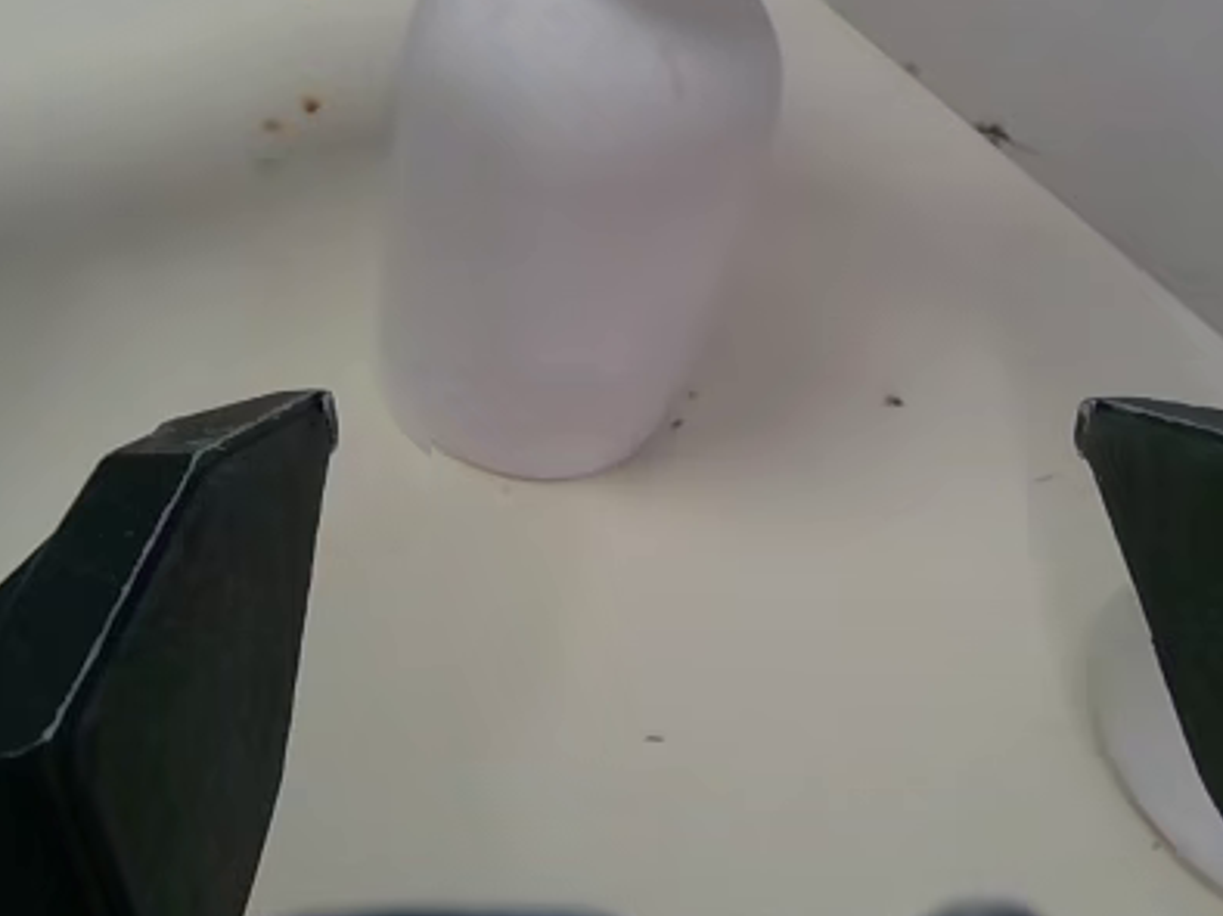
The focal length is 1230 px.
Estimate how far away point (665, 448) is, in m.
0.32
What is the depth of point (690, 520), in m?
0.30
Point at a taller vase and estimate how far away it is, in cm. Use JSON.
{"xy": [591, 63], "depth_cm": 22.1}
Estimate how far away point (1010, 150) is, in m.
0.46
